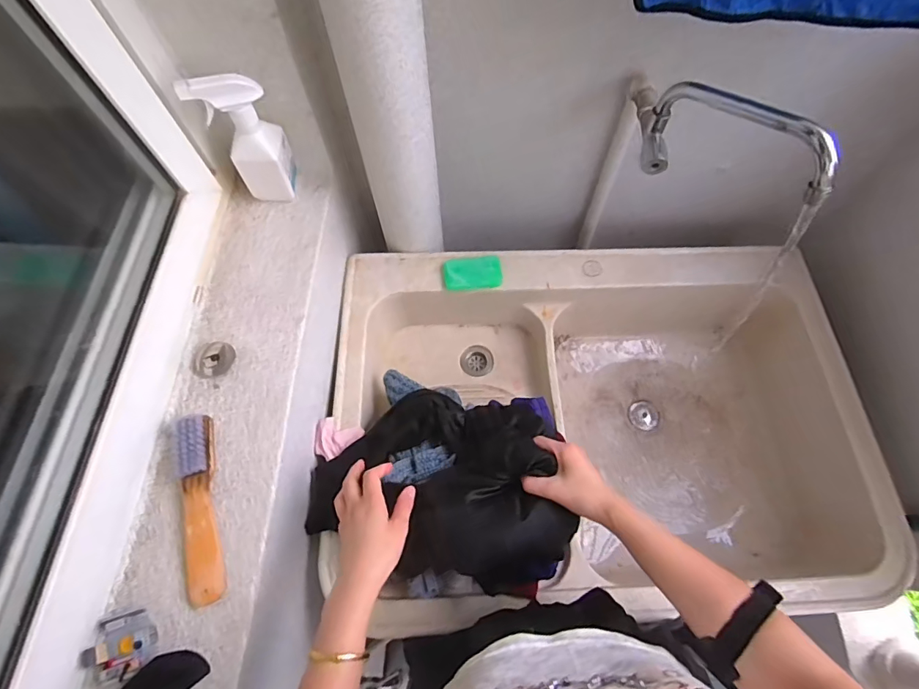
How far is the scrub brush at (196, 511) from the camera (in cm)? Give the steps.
Edges: (190, 414), (208, 605)
Actual size parallel to the image plane ≈ 21.4 cm
Size in pixels = √((208 - 190)² + (605 - 414)²) = 192 px
Focal length ≈ 470 px
Depth = focal length · actual size / size in pixels = 470 · 21.4 / 192 = 52.4 cm
